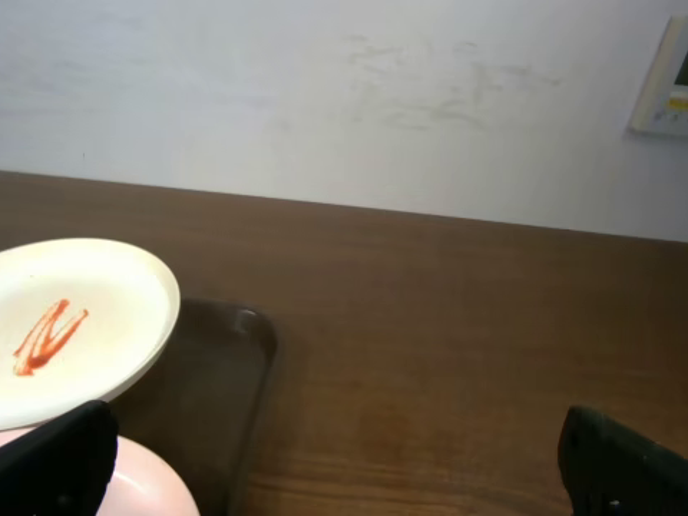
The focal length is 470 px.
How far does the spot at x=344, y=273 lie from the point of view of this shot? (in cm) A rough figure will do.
about 48 centimetres
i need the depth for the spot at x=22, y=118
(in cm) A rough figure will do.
about 58 centimetres
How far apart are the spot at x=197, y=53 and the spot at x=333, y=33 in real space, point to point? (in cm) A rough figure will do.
about 16 centimetres
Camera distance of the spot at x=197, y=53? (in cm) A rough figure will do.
about 54 centimetres
